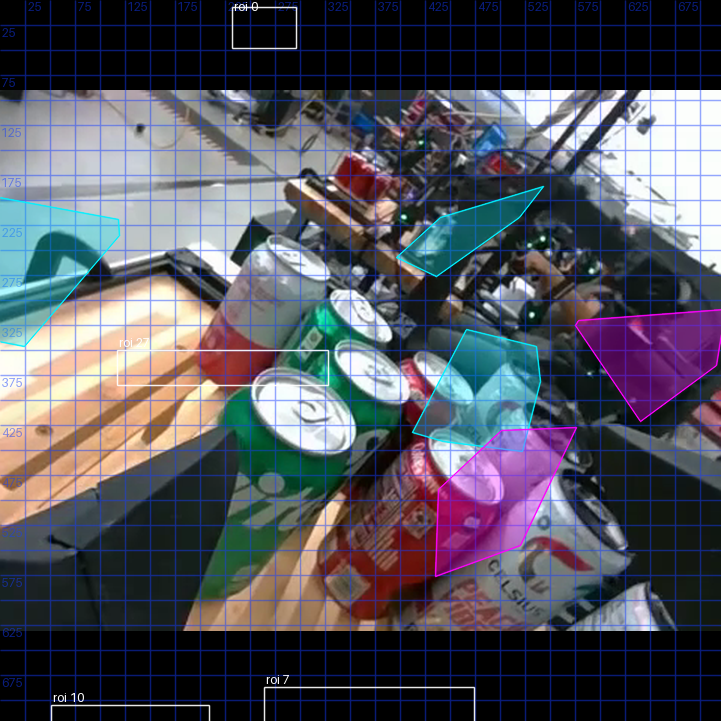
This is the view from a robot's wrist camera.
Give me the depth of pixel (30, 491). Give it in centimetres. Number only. 25.9
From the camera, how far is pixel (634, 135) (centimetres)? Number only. 474.7
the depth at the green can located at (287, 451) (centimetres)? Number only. 21.1
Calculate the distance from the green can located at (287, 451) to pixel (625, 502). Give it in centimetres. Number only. 14.4
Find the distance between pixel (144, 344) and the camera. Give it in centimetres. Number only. 65.7
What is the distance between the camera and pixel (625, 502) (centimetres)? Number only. 9.4
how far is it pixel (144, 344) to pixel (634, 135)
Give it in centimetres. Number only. 555.6
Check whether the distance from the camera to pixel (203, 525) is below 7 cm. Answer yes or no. no
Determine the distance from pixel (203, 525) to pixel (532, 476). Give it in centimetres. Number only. 23.8
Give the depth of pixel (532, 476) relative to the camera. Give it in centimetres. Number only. 28.5
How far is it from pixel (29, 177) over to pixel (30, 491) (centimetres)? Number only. 281.9
